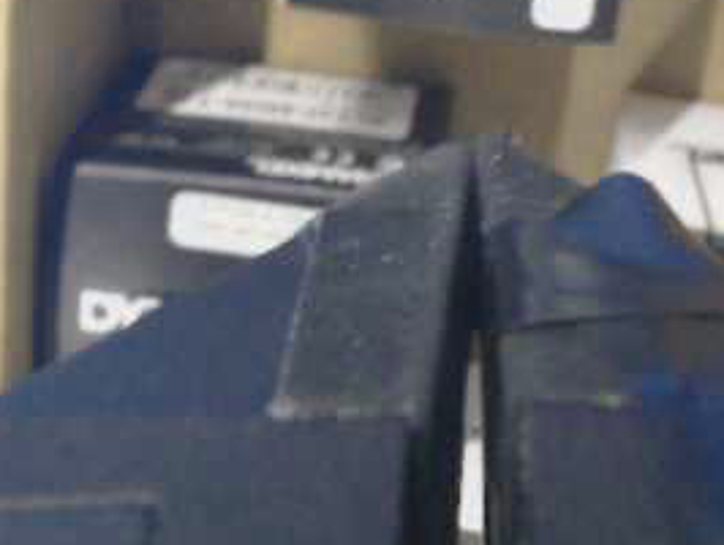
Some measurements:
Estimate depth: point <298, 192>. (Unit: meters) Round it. Close to 0.26 m.
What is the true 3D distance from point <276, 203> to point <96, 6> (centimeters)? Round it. Looks like 5 cm.
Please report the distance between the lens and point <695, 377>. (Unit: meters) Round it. That's 0.09 m.
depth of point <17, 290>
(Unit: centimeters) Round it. Its depth is about 26 cm.
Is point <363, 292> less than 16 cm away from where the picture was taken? yes
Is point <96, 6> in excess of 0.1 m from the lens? yes
